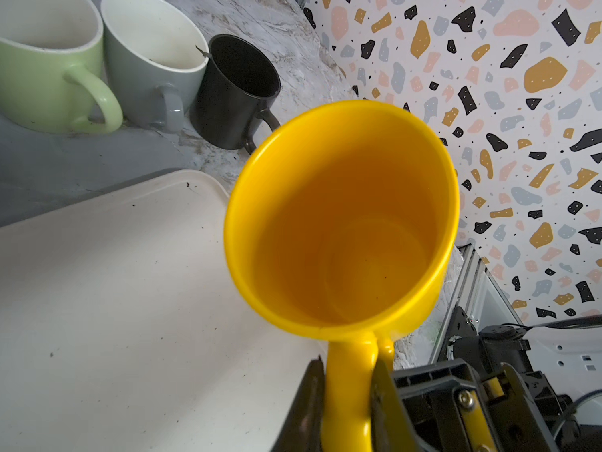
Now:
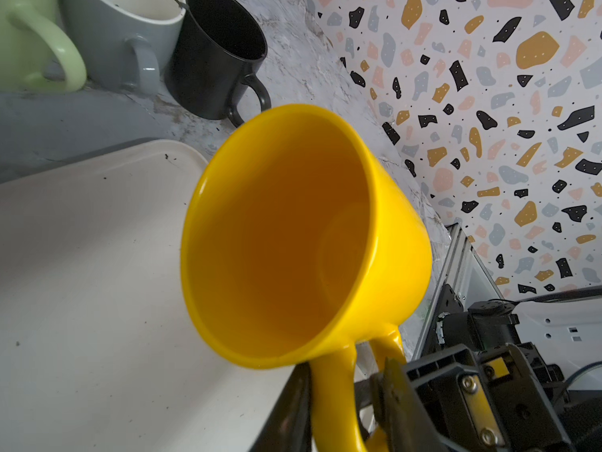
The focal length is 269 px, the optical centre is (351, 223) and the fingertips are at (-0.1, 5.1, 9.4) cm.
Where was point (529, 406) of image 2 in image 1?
[523, 428]
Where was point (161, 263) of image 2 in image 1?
[178, 282]
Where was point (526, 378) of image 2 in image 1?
[519, 397]
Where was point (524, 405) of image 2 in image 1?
[518, 427]
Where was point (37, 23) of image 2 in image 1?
[85, 79]
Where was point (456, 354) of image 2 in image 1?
[453, 368]
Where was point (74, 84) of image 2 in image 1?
[112, 126]
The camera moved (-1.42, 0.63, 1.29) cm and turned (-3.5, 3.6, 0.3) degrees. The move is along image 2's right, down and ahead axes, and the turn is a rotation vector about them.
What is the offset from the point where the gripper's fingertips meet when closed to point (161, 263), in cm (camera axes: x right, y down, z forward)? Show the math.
Same point in image 1: (178, 282)
Lens distortion: small
With the camera's turn undone = (178, 282) rotated by (3.5, -3.6, -0.3) degrees = (156, 268)
Parallax in x = 156 − 161 = -5 px, too small to triangulate
Depth by eye ≈ 24.7 cm
Right of the camera ≈ -17.5 cm
Down from the camera ≈ 3.4 cm
From the fingertips = (right, down, depth) − fingertips = (-17.5, 3.4, 24.7) − (-0.1, 5.1, 9.4) = (-17.4, -1.7, 15.3) cm
Is that point where the fingertips would close? no
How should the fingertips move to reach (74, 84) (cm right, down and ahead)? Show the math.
Same point in image 1: (112, 126)
Lens distortion: small, but non-square pixels can throw off triangulation
Depth by eye ≈ 19.2 cm
Right of the camera ≈ -19.7 cm
Down from the camera ≈ -9.3 cm
From the fingertips = (right, down, depth) − fingertips = (-19.7, -9.3, 19.2) − (-0.1, 5.1, 9.4) = (-19.6, -14.4, 9.8) cm
Is that point where the fingertips would close? no
